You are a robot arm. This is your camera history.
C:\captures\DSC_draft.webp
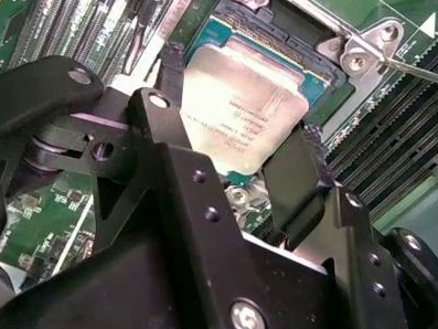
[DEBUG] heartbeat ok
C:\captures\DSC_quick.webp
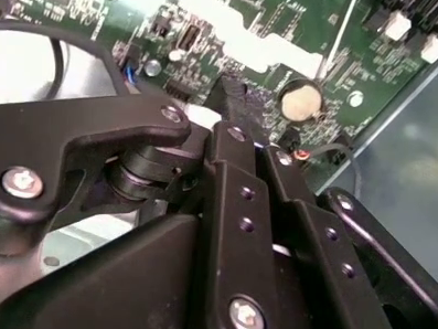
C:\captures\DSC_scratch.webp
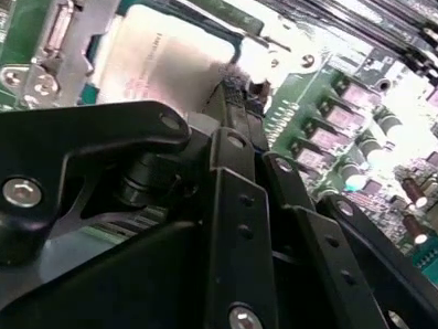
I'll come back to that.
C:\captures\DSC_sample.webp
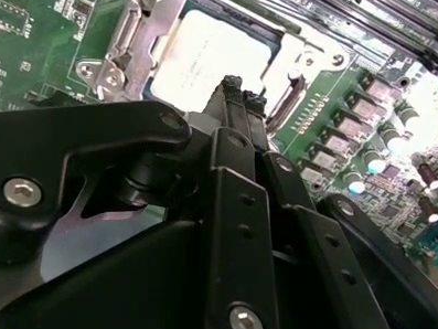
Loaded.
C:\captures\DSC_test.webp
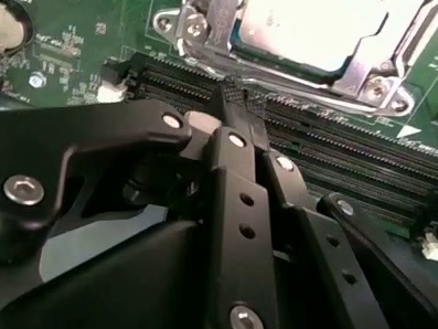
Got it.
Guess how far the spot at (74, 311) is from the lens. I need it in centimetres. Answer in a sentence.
In this image, the depth of the spot at (74, 311) is roughly 6.1 centimetres.
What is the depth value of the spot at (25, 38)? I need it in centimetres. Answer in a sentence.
From the lens, the spot at (25, 38) is about 17.6 centimetres away.
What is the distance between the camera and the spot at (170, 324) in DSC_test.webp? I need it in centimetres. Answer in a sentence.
The z-distance from the camera to the spot at (170, 324) in DSC_test.webp is 6.7 centimetres.
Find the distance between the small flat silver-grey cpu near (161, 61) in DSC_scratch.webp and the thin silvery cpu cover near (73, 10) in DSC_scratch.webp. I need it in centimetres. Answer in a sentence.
The segment joining the small flat silver-grey cpu near (161, 61) in DSC_scratch.webp and the thin silvery cpu cover near (73, 10) in DSC_scratch.webp has a length of 3.3 centimetres.
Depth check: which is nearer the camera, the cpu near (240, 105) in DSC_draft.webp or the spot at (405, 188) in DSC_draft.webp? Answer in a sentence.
Depth-wise, of the cpu near (240, 105) in DSC_draft.webp and the spot at (405, 188) in DSC_draft.webp, the nearer is the cpu near (240, 105) in DSC_draft.webp.
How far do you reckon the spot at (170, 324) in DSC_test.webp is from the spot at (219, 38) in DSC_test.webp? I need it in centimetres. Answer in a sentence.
The estimated distance from the spot at (219, 38) in DSC_test.webp to the spot at (170, 324) in DSC_test.webp is 11.4 centimetres.
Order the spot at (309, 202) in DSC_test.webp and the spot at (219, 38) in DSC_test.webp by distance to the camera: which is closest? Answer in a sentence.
Comparing the spot at (309, 202) in DSC_test.webp with the spot at (219, 38) in DSC_test.webp, the nearer to the camera is the spot at (309, 202) in DSC_test.webp.
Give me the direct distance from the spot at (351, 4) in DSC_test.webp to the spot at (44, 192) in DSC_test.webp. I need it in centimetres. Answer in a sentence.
The actual distance between the spot at (351, 4) in DSC_test.webp and the spot at (44, 192) in DSC_test.webp is close to 11.4 centimetres.
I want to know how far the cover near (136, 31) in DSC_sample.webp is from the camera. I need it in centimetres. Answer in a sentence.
Relative to the camera, the cover near (136, 31) in DSC_sample.webp sits at a depth of 17.4 centimetres.
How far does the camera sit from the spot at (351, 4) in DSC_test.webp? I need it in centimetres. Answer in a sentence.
Along the camera's viewing axis, the spot at (351, 4) in DSC_test.webp is 14.0 centimetres out.
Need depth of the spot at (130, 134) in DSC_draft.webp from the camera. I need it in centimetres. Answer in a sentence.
Measured from the camera, the spot at (130, 134) in DSC_draft.webp is 10.3 centimetres away.
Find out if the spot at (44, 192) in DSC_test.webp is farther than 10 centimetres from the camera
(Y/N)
N
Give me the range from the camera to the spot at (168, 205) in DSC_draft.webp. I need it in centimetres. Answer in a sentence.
In camera coordinates, the spot at (168, 205) in DSC_draft.webp has a depth of 7.8 centimetres.
